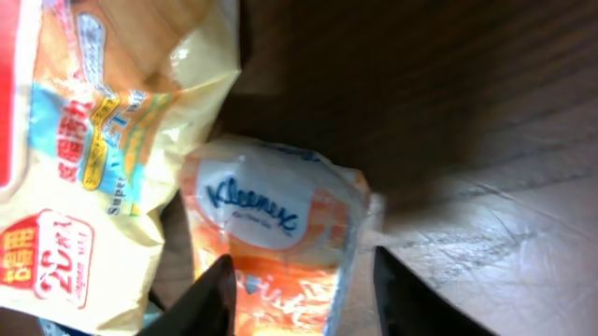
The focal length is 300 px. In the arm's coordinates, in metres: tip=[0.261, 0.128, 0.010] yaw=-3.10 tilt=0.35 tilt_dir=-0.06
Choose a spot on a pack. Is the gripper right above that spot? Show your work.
Pack: pixel (280, 233)
Going straight down, the gripper lands at: (295, 277)
Error right in the picture ≈ -0.002 m
Error up in the picture ≈ 0.018 m
Picture right, in the arm's axes = (cos(yaw), sin(yaw)) = (cos(-3.10), sin(-3.10)) = (-0.999, -0.042)
Picture up, in the arm's axes = (-sin(yaw), cos(yaw)) = (0.042, -0.999)
Move = error right * picture right + error up * picture up = -0.002 * (-0.999, -0.042) + 0.018 * (0.042, -0.999) = (0.003, -0.018) m
Goal = tip + move = (0.261, 0.128) + (0.003, -0.018) = (0.264, 0.110) m
Distance to move = sqrt(0.003^2 + (-0.018)^2) = 0.018 m
Lined up (within 0.02 m)? 0.018 < 0.02, so yes
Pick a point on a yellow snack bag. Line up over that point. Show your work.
Yellow snack bag: pixel (84, 140)
Going straight down, the gripper lands at: (295, 277)
Error right in the picture ≈ -0.068 m
Error up in the picture ≈ 0.040 m
Picture right, in the arm's axes = (cos(yaw), sin(yaw)) = (cos(-3.10), sin(-3.10)) = (-0.999, -0.042)
Picture up, in the arm's axes = (-sin(yaw), cos(yaw)) = (0.042, -0.999)
Move = error right * picture right + error up * picture up = -0.068 * (-0.999, -0.042) + 0.040 * (0.042, -0.999) = (0.070, -0.037) m
Goal = tip + move = (0.261, 0.128) + (0.070, -0.037) = (0.331, 0.091) m
Distance to move = sqrt(0.070^2 + (-0.037)^2) = 0.079 m
Already lined up (within 0.02 m)? 0.079 >= 0.02, so no
